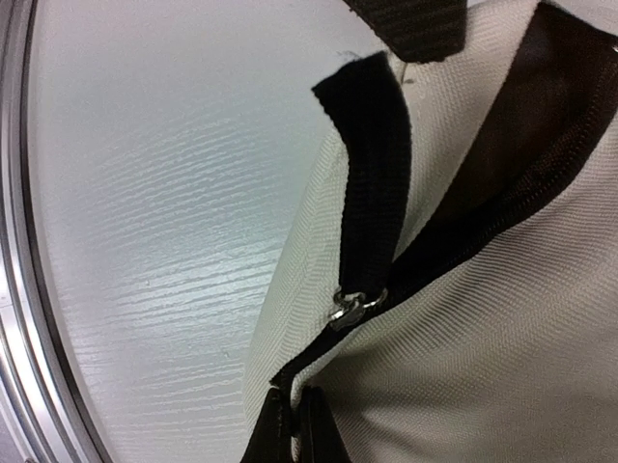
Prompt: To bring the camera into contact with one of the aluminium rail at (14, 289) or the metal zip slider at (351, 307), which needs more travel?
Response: the aluminium rail

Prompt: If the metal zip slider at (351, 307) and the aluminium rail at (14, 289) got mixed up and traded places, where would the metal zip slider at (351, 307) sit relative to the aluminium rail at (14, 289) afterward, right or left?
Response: left

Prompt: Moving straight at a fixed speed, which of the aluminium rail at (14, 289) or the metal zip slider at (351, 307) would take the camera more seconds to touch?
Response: the aluminium rail

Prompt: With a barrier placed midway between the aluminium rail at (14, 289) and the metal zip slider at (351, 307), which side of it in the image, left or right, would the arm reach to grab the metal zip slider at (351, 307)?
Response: right

